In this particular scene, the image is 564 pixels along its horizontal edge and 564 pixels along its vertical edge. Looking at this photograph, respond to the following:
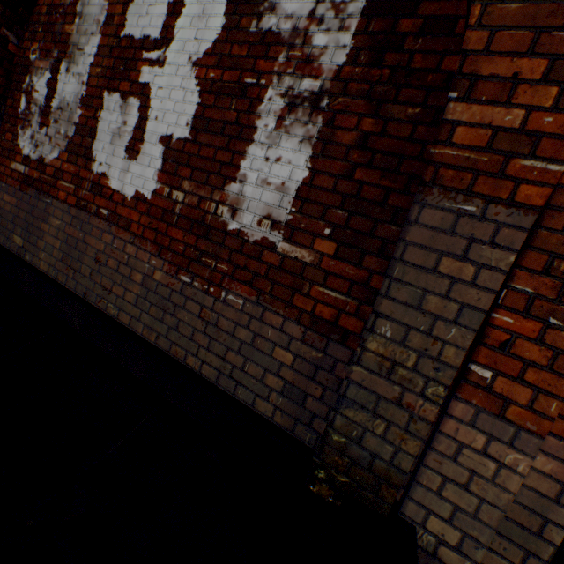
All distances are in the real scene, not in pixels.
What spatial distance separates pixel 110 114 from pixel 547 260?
10.8 ft

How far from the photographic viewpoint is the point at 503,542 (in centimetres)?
137

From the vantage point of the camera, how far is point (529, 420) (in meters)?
1.22

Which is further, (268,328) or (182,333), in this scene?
(182,333)

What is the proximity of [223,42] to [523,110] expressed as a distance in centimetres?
197

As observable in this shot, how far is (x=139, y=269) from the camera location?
2.32m

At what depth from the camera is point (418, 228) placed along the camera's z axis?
1.32 meters

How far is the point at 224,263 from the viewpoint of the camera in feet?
6.53

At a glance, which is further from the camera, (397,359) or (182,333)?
(182,333)

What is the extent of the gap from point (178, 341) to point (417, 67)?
2297mm

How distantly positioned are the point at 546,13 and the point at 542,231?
84cm

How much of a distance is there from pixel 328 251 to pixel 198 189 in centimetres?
111

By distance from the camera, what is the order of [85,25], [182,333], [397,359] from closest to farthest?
[397,359] < [182,333] < [85,25]

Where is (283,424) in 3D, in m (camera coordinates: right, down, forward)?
(0.01, 0.90, 1.78)

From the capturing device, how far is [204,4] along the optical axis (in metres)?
2.13

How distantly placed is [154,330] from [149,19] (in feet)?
8.49

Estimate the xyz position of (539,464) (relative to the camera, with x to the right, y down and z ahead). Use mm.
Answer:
(1210, 858, 1323)

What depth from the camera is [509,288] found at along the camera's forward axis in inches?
49.7

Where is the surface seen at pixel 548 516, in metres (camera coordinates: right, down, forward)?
(1.23, 1.09, 1.30)

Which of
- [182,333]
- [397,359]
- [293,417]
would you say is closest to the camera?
[397,359]

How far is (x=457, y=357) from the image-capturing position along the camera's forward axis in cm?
125

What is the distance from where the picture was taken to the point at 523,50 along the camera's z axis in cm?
114
